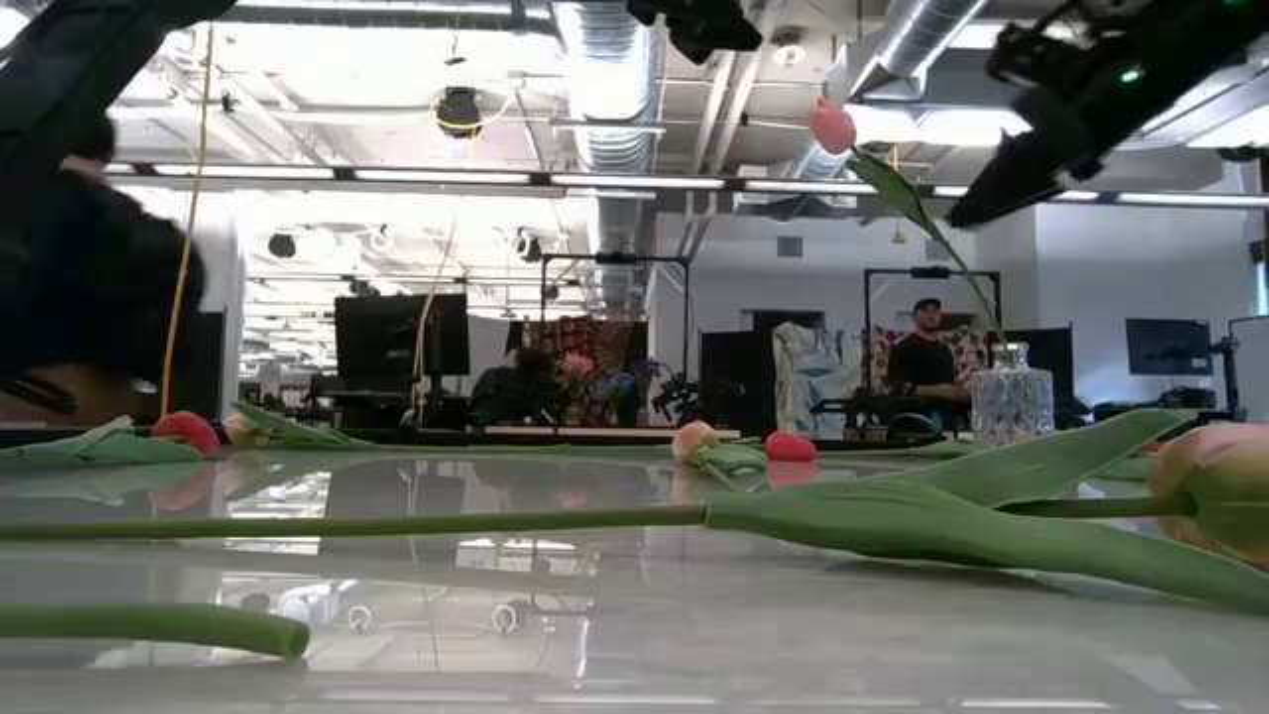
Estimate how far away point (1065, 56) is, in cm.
43.1
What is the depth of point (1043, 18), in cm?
42.0
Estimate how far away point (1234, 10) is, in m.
0.380
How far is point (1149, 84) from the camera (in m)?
0.407
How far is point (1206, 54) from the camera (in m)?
0.393
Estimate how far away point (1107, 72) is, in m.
0.418
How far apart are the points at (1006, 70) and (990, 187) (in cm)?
8.1
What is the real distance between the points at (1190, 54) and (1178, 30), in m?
0.016
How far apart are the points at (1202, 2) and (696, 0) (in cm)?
30.3
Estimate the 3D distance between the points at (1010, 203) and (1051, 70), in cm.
8.9
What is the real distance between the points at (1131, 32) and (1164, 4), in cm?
2.0
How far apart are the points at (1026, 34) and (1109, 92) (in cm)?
6.4
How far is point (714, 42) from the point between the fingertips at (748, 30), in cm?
4.0
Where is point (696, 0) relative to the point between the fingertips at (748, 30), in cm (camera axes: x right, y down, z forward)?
-3.7, -1.3, -1.4
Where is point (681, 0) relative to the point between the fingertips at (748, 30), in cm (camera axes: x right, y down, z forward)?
-4.8, -1.4, -1.2
